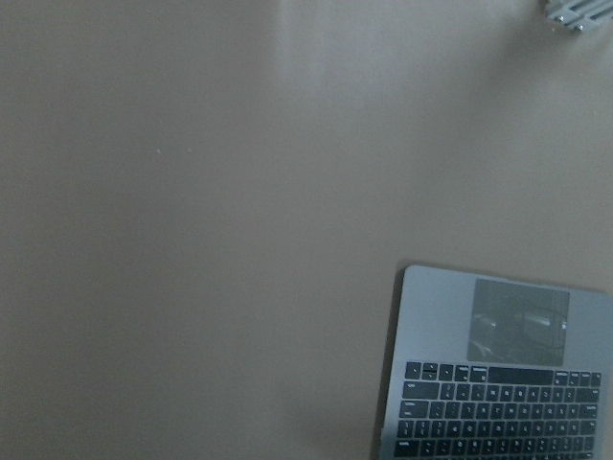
3D distance between the point at column 427, row 301 and the point at column 427, row 413 - 0.109 m
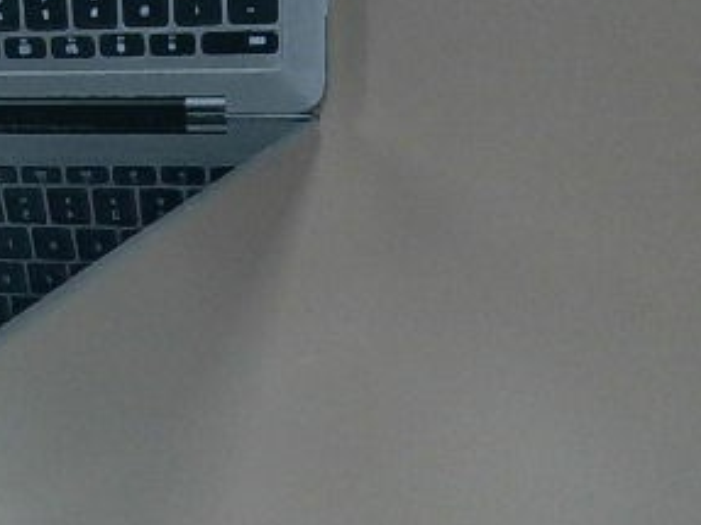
3D distance between the point at column 32, row 467 and the point at column 184, row 328 - 0.094 m
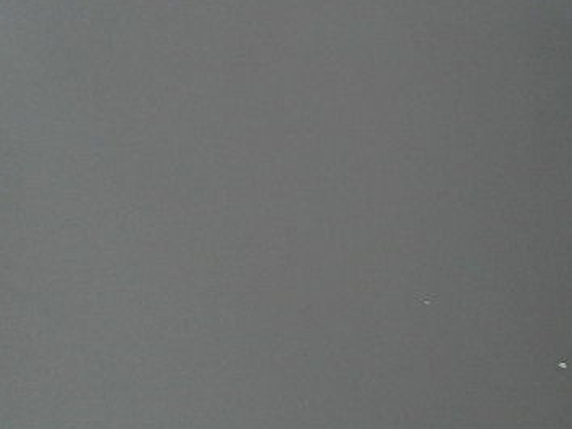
3D distance between the point at column 311, row 300 and the point at column 257, row 400 - 0.054 m
